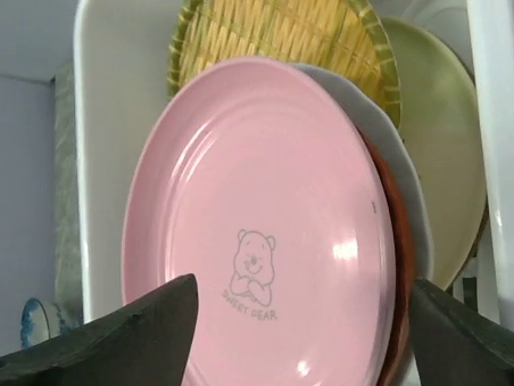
<question>right or left: where does the plastic bin at column 131, row 0 have to go to get to the pink plate at column 257, row 197?
1) right 2) left</question>
<answer>1)</answer>
<question>Would advancing the gripper 3.6 inches along its pointing direction carry the fingertips beyond the point level with the plastic bin at column 131, row 0?
1) Yes 2) No</question>
<answer>2)</answer>
<question>To reach the plastic bin at column 131, row 0, which vertical direction in the picture must the pink plate at column 257, row 197 travel?
1) up 2) down</question>
<answer>1)</answer>
